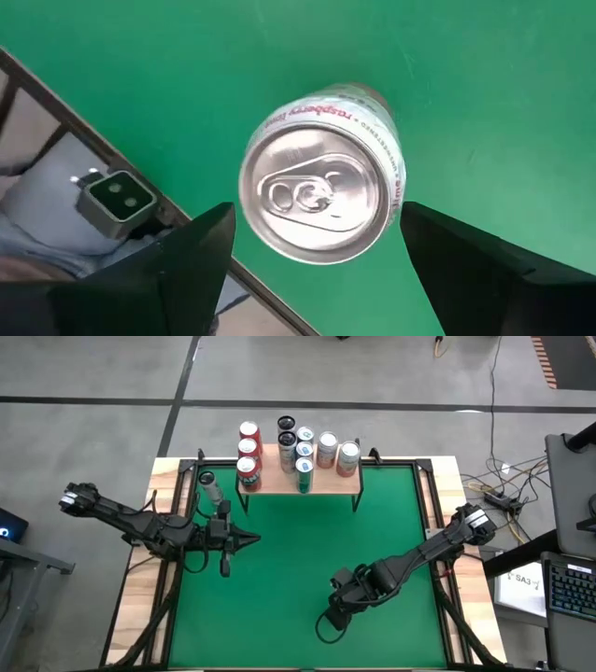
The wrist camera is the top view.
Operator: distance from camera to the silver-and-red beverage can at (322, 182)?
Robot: about 10.8 centimetres
